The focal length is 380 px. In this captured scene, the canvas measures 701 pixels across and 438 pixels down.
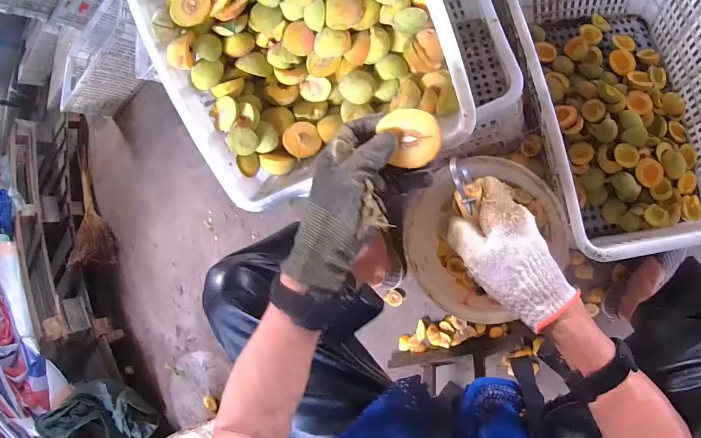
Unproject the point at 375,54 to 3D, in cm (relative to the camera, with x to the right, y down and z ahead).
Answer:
(2.5, -22.6, 48.2)

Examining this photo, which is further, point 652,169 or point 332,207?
point 652,169

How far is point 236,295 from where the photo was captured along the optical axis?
1.411 feet

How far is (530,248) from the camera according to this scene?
266mm

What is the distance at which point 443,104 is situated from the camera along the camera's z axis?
48.3 cm

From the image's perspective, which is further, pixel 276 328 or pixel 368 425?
pixel 368 425

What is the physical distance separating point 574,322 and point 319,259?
212 mm

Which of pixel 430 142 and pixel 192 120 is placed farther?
pixel 192 120

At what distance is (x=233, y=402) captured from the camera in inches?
12.19

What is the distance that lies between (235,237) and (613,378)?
3.065 feet

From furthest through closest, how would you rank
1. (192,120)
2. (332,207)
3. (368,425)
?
(192,120)
(368,425)
(332,207)

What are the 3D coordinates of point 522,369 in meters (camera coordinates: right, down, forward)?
(0.228, 0.201, 0.437)

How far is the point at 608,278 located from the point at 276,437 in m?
0.650

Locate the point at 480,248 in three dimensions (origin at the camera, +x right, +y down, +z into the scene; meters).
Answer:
(0.101, 0.022, 0.281)

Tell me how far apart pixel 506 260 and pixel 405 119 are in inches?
5.78

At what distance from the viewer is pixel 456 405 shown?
1.187 ft

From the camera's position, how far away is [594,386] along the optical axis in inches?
9.27

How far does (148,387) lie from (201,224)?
0.742 metres

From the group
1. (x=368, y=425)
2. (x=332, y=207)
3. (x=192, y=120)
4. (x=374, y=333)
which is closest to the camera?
(x=332, y=207)

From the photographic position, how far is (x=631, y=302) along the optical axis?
0.499m

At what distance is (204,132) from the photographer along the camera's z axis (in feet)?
1.649

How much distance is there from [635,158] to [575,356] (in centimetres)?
47.4

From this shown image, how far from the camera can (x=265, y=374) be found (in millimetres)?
311
